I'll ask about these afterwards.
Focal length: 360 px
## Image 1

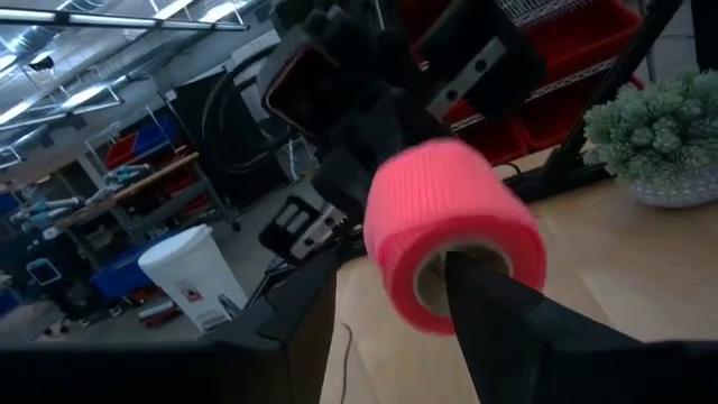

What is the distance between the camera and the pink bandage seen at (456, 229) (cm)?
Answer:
approximately 10 centimeters
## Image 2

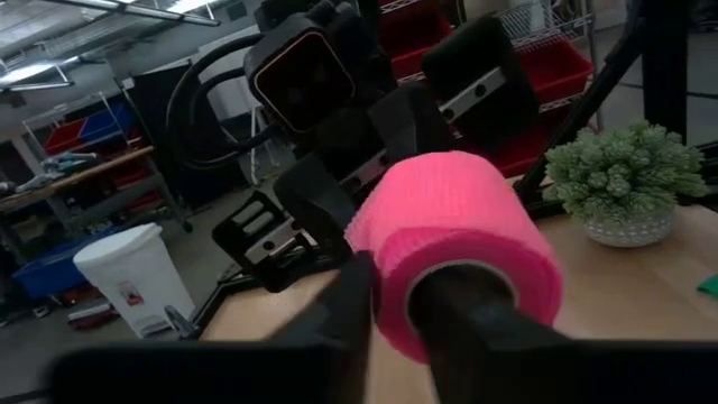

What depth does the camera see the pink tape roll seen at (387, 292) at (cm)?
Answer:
approximately 9 centimeters
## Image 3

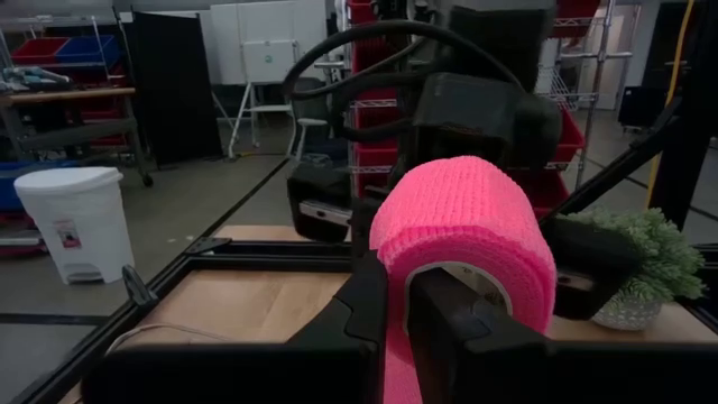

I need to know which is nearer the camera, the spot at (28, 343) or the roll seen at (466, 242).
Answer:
the roll seen at (466, 242)
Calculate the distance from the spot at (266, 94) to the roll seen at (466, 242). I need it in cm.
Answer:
approximately 510 centimeters
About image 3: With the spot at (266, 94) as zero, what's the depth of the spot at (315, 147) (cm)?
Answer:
approximately -178 centimeters
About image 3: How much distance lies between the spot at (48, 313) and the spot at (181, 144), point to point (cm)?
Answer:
approximately 267 centimeters
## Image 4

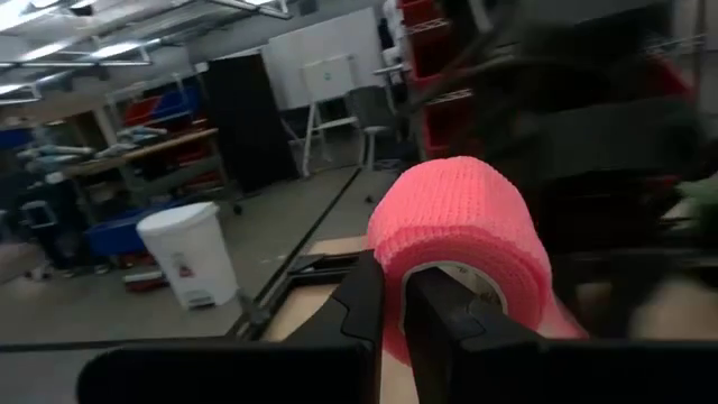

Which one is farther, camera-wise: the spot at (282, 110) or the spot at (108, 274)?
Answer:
the spot at (282, 110)
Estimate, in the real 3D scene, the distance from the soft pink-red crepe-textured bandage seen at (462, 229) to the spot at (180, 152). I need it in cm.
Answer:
approximately 424 centimeters
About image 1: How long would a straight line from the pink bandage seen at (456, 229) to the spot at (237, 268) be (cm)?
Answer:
approximately 317 centimeters
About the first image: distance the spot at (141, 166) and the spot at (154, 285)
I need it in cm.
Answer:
approximately 143 centimeters
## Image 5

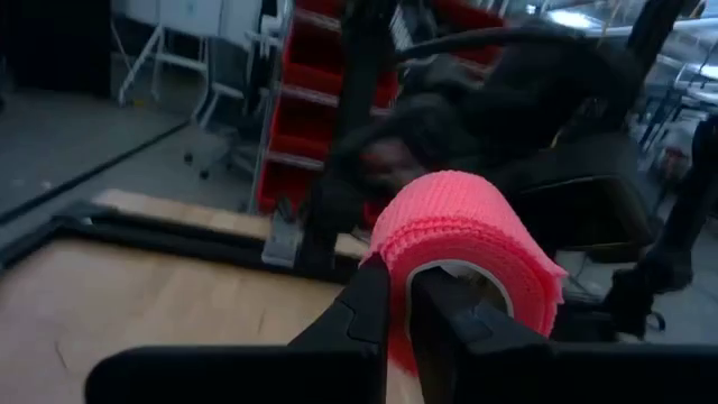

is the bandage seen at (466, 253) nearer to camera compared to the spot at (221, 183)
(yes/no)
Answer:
yes
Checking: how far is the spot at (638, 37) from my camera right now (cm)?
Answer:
approximately 48 centimeters
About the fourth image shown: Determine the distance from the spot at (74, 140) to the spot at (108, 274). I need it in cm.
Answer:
approximately 171 centimeters
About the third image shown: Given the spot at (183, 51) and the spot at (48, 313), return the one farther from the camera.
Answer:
the spot at (183, 51)
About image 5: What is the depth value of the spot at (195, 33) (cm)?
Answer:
approximately 411 centimeters
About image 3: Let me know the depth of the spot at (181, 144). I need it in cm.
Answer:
approximately 408 centimeters
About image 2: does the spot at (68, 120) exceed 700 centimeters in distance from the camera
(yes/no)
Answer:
no
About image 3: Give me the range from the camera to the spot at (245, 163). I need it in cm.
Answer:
approximately 436 centimeters
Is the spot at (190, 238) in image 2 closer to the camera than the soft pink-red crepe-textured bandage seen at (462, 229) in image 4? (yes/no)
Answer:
no
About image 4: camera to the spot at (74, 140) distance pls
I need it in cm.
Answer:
approximately 390 centimeters
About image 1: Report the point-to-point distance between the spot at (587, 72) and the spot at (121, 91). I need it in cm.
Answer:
approximately 537 centimeters
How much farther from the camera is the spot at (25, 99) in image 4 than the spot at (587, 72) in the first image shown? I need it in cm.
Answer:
310 centimeters
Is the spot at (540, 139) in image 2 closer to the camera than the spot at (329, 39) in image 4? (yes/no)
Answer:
yes
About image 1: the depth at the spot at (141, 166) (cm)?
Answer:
approximately 365 centimeters
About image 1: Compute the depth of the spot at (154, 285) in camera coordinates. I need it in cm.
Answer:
approximately 284 centimeters
